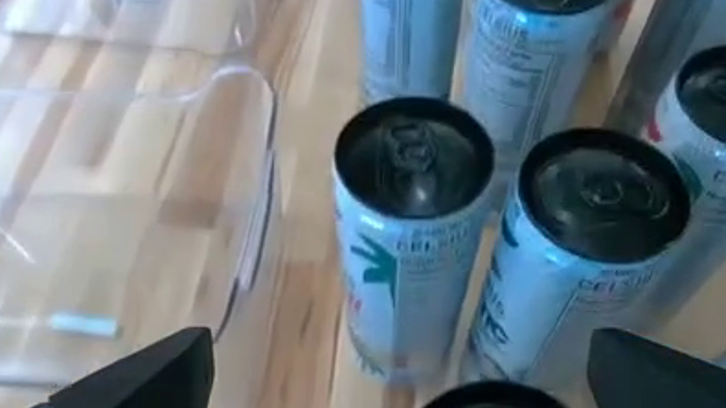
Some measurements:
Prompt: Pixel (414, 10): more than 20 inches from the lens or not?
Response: no

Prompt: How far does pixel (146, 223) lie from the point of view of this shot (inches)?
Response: It's 15.0 inches away.

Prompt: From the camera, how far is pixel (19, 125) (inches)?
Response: Around 17.2 inches.

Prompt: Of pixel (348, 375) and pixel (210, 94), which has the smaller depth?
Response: That would be pixel (348, 375).

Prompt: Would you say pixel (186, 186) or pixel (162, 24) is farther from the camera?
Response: Looks like pixel (162, 24).

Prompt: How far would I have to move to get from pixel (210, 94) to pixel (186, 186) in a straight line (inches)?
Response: roughly 3.4 inches

